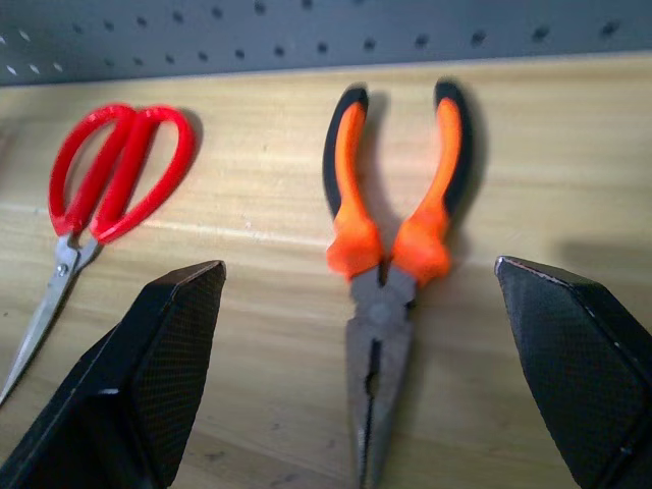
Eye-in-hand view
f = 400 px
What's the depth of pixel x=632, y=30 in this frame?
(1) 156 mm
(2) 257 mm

(1)

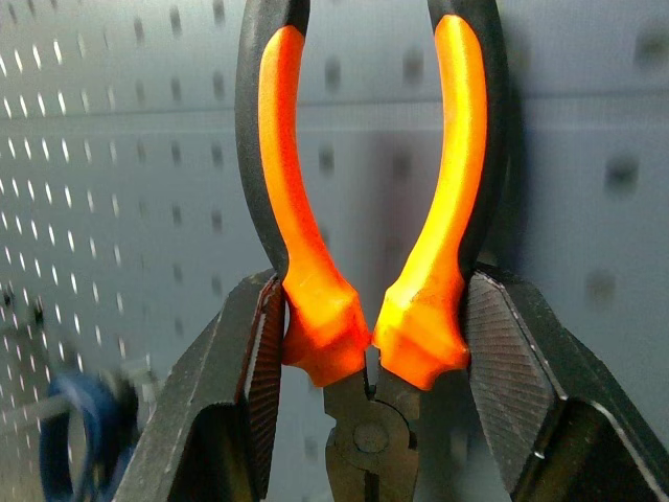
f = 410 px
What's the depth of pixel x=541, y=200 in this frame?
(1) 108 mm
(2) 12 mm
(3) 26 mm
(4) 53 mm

(1)

